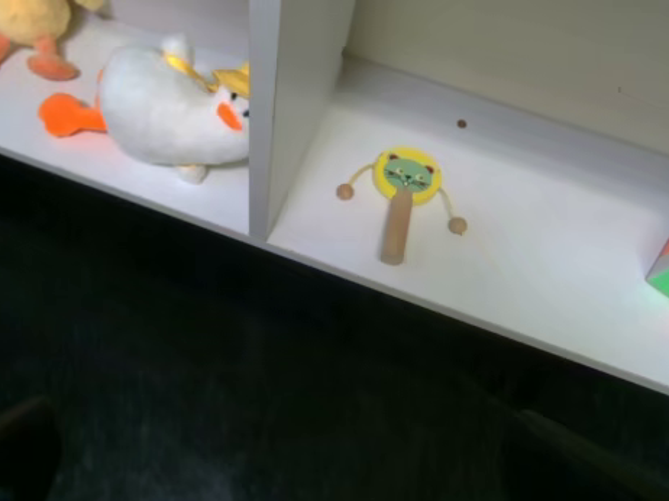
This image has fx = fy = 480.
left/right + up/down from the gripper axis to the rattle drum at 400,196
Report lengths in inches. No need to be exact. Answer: 3 inches right, then 2 inches down
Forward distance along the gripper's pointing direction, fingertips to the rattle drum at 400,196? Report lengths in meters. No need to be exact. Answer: 0.26 meters
